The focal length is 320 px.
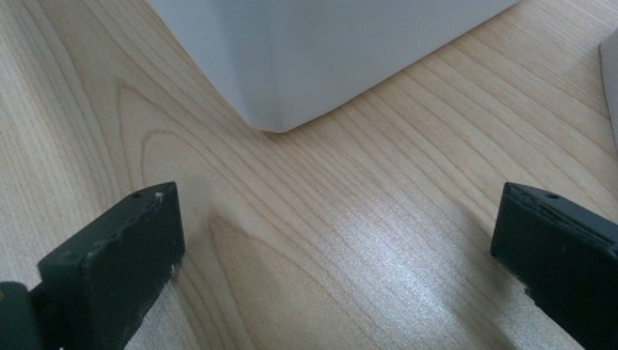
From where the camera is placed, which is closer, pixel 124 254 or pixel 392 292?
pixel 124 254

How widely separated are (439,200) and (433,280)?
0.03 m

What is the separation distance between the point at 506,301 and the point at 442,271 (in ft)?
0.06

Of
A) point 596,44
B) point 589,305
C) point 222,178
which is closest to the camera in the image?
point 589,305

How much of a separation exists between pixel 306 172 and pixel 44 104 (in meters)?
0.11

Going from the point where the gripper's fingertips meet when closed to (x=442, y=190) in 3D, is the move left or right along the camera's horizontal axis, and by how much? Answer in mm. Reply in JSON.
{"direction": "right", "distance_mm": 36}

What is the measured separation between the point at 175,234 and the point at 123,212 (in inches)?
0.63

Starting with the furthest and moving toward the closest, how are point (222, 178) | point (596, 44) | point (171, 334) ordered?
point (596, 44), point (222, 178), point (171, 334)

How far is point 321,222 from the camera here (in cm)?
10.2

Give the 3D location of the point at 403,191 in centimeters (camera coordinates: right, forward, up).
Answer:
(3.2, 10.6, -0.6)

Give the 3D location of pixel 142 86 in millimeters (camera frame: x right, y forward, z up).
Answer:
(-67, 127, 35)

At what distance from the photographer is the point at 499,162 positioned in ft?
0.36

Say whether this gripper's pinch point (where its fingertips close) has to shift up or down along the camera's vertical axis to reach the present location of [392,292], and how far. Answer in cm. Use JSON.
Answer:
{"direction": "down", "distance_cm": 2.8}

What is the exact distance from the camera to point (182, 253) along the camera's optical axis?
0.10 m

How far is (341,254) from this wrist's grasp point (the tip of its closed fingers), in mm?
24

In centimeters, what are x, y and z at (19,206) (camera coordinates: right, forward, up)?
(-9.7, 10.5, -1.1)

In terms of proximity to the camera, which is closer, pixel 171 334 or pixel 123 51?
pixel 171 334

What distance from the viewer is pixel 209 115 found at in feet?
0.40

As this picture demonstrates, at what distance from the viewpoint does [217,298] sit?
92 millimetres

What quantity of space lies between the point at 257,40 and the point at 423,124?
0.245ft

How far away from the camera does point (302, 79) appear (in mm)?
82

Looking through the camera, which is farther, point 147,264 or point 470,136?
point 470,136

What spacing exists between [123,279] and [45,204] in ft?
0.23

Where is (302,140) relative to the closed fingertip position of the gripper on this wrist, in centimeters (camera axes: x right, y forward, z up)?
(-1.1, 0.3, 1.9)

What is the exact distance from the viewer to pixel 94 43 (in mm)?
139

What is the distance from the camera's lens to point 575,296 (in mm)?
63

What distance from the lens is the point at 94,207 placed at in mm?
105
